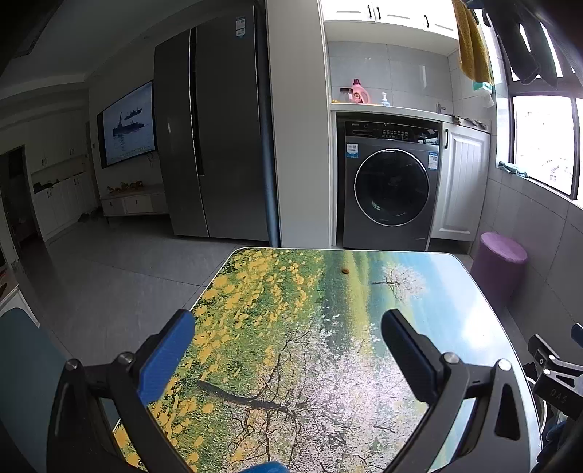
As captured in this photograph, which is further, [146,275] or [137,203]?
[137,203]

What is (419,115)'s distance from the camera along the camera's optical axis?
3.229ft

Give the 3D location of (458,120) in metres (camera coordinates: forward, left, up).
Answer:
(0.898, -1.027, 0.756)

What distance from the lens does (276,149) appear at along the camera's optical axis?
1208 millimetres

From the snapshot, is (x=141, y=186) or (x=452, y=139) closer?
(x=452, y=139)

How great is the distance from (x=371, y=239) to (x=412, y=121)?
0.803m

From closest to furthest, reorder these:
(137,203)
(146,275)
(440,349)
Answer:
(440,349) < (146,275) < (137,203)

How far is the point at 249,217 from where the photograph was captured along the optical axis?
1.478 m

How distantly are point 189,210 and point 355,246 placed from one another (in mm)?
1264

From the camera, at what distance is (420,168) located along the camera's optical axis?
1.103 m

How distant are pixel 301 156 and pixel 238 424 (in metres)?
1.236

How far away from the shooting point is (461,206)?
3.793 feet

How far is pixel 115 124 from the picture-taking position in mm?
1935

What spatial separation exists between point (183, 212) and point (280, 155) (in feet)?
3.084

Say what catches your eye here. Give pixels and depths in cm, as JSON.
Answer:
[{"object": "small brown scrap", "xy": [344, 270], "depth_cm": 45.7}, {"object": "landscape-print table", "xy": [277, 327], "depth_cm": 33.5}]

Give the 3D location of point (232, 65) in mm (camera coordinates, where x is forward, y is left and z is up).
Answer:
(1034, 350, 1132)

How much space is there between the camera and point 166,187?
157.8cm

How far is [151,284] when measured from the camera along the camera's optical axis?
4.070 feet
